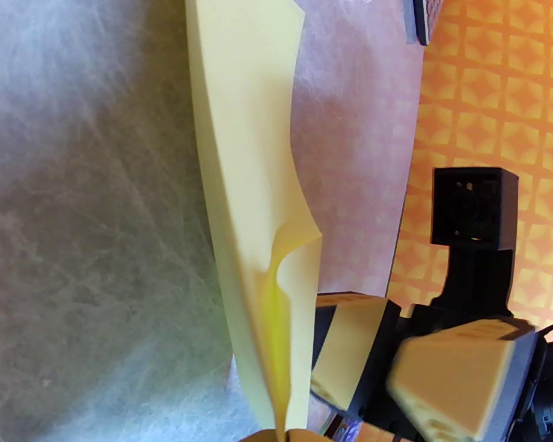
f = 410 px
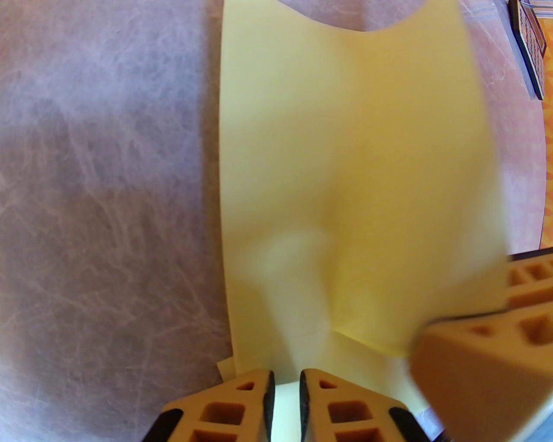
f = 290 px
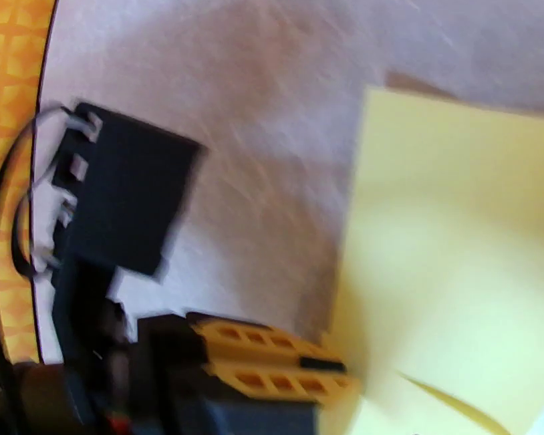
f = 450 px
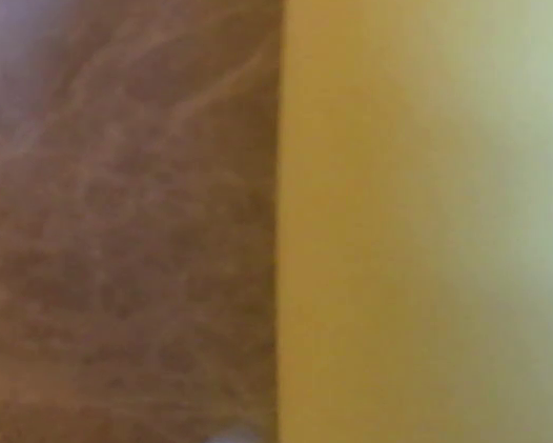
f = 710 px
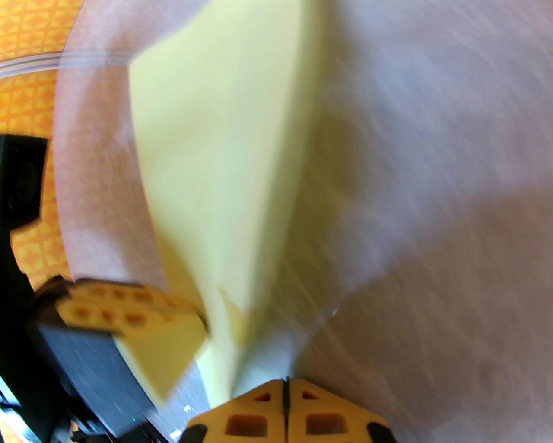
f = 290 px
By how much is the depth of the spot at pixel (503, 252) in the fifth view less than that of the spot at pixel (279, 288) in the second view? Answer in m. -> 0.044
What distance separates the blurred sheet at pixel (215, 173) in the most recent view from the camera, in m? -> 0.089
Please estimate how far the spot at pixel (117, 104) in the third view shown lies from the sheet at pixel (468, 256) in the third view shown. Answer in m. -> 0.287
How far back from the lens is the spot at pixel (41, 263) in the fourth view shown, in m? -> 0.065
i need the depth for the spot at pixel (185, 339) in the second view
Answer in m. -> 0.075
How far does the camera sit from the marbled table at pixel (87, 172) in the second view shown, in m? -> 0.056
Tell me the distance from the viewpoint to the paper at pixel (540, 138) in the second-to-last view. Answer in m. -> 0.047
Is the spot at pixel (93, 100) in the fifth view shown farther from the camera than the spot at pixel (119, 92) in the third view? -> no
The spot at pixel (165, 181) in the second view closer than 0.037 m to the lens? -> no
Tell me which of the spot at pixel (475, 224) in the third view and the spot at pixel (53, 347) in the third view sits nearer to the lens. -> spot at pixel (475, 224) in the third view
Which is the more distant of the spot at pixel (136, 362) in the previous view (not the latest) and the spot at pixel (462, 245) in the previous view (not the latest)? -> spot at pixel (136, 362) in the previous view (not the latest)
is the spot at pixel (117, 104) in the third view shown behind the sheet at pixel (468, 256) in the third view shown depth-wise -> yes
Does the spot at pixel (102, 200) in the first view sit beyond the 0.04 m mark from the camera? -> yes
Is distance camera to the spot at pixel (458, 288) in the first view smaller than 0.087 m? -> no
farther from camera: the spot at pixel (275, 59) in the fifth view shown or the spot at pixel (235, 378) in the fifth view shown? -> spot at pixel (235, 378) in the fifth view shown
